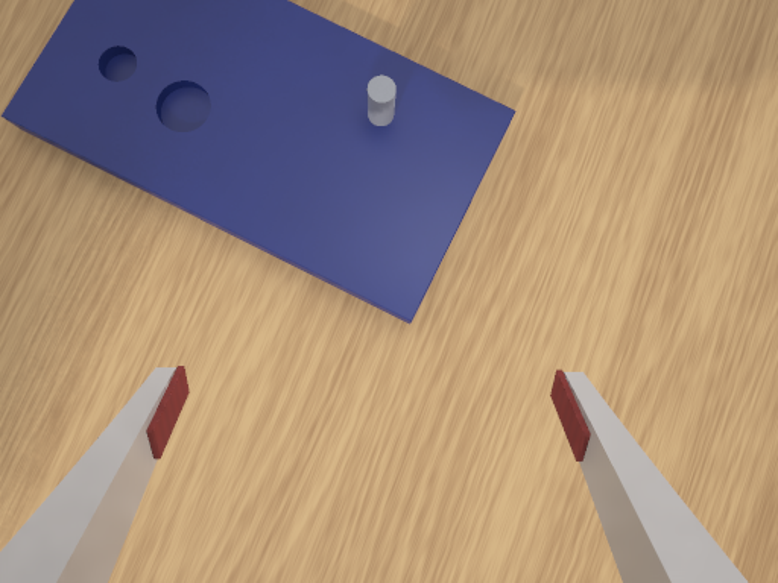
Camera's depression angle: 83 degrees
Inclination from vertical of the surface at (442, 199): 90 degrees
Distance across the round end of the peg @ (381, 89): 1 cm
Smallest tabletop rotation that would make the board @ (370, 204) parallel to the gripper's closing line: 26 degrees
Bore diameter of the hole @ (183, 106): 2 cm
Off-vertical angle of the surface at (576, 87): 90 degrees
